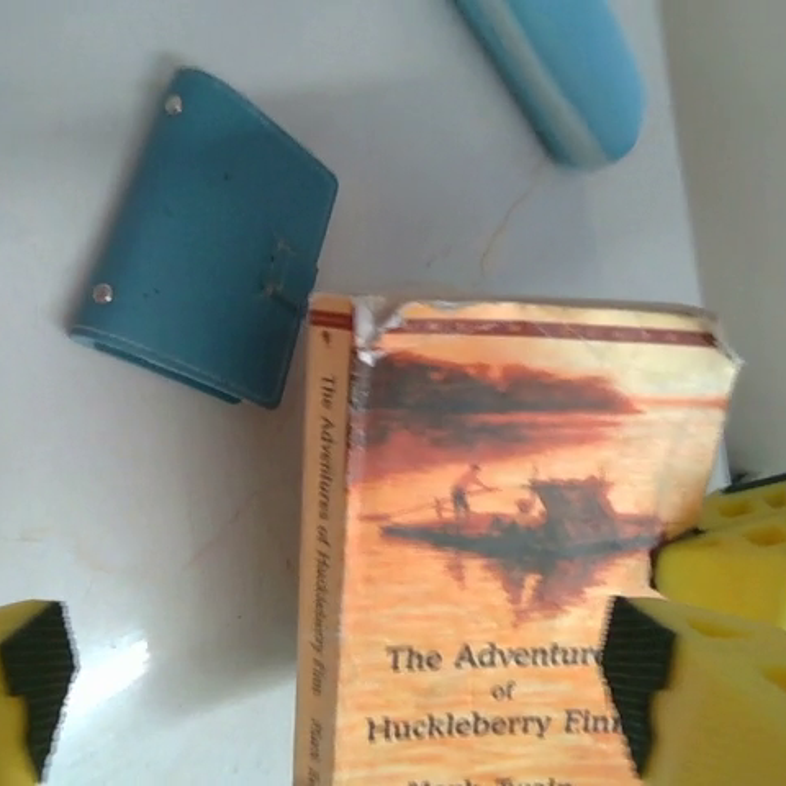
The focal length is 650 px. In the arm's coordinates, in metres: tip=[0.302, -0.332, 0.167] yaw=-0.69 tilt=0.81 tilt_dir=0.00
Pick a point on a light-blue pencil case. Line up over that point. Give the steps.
Light-blue pencil case: at (564, 74)
Going straight down, the gripper lands at: (48, 512)
Gap right in the picture ≈ 0.253 m
Gap up in the picture ≈ 0.213 m
Picture right, in the arm's axes = (cos(yaw), sin(yaw)) = (cos(-0.69), sin(-0.69)) = (0.771, -0.637)
Picture up, in the arm's axes = (-sin(yaw), cos(yaw)) = (0.637, 0.771)
Move = gap right * picture right + gap up * picture up = 0.253 * (0.771, -0.637) + 0.213 * (0.637, 0.771) = (0.331, 0.003) m
Goal = tip + move = (0.302, -0.332) + (0.331, 0.003) = (0.633, -0.329) m
Distance to move = sqrt(0.331^2 + 0.003^2) = 0.331 m
Lined up before the move (within 0.02 m)? 0.331 >= 0.02, so no
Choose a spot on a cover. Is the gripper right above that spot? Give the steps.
Cover: at (523, 539)
Going straight down, the gripper lands at: (48, 512)
Gap right in the picture ≈ 0.099 m
Gap up in the picture ≈ -0.005 m
Picture right, in the arm's axes = (cos(yaw), sin(yaw)) = (cos(-0.69), sin(-0.69)) = (0.771, -0.637)
Picture up, in the arm's axes = (-sin(yaw), cos(yaw)) = (0.637, 0.771)
Move = gap right * picture right + gap up * picture up = 0.099 * (0.771, -0.637) + (-0.005) * (0.637, 0.771) = (0.073, -0.067) m
Goal = tip + move = (0.302, -0.332) + (0.073, -0.067) = (0.375, -0.399) m
Distance to move = sqrt(0.073^2 + (-0.067)^2) = 0.099 m
Lined up (within 0.02 m)? 0.099 >= 0.02, so no
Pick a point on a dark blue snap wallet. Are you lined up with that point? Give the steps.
Dark blue snap wallet: at (212, 228)
Going straight down, the gripper lands at: (48, 512)
Gap right in the picture ≈ 0.049 m
Gap up in the picture ≈ 0.098 m
Picture right, in the arm's axes = (cos(yaw), sin(yaw)) = (cos(-0.69), sin(-0.69)) = (0.771, -0.637)
Picture up, in the arm's axes = (-sin(yaw), cos(yaw)) = (0.637, 0.771)
Move = gap right * picture right + gap up * picture up = 0.049 * (0.771, -0.637) + 0.098 * (0.637, 0.771) = (0.100, 0.044) m
Goal = tip + move = (0.302, -0.332) + (0.100, 0.044) = (0.402, -0.288) m
Distance to move = sqrt(0.100^2 + 0.044^2) = 0.109 m
Lined up (within 0.02 m)? 0.109 >= 0.02, so no
